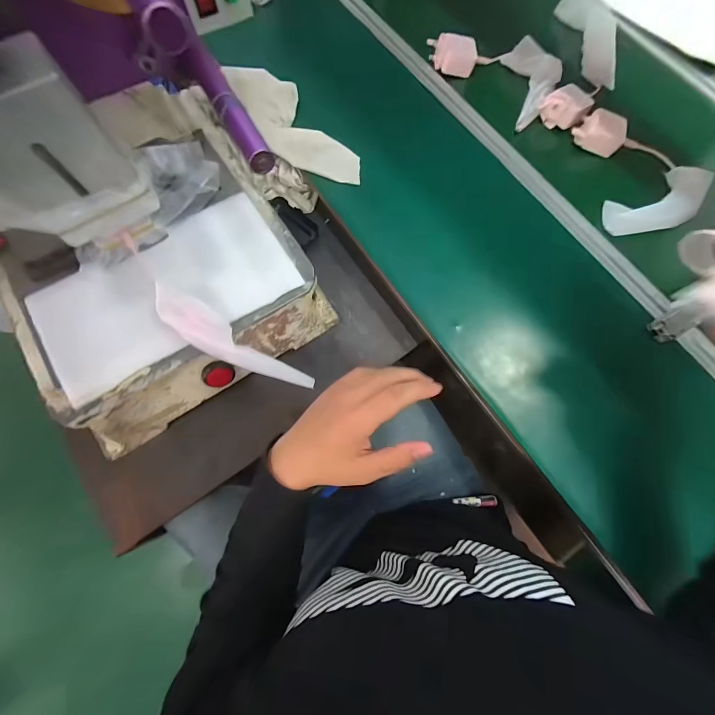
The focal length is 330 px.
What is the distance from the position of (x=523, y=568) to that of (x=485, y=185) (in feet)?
2.48

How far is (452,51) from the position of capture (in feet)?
2.05

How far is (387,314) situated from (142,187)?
15.02 inches

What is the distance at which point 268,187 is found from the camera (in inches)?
23.48

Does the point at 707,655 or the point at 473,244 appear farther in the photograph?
the point at 473,244

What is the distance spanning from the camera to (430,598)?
26.2 cm

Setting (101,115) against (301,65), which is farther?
(301,65)

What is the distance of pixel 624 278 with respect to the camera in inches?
20.43

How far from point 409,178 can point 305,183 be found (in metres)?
0.27

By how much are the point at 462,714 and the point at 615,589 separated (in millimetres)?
211

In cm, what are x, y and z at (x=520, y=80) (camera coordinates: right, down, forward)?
(31.3, -53.1, 63.5)

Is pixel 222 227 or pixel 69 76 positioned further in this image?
pixel 222 227

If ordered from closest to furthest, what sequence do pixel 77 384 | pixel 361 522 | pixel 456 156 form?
pixel 77 384
pixel 361 522
pixel 456 156

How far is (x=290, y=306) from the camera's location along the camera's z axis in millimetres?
490

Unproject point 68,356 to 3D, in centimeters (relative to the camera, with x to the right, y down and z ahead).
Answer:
(-37.1, -0.1, 42.6)

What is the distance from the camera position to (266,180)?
1.913ft

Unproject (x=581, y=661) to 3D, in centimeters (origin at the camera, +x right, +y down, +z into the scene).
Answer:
(23.6, 31.9, 34.8)

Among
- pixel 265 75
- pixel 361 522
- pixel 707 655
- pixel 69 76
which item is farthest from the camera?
pixel 265 75

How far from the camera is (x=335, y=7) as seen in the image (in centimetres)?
68.4

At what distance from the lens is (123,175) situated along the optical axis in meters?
0.42

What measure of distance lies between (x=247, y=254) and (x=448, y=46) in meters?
0.56

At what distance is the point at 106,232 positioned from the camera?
0.45 metres

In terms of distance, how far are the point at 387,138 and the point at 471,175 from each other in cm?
20.6
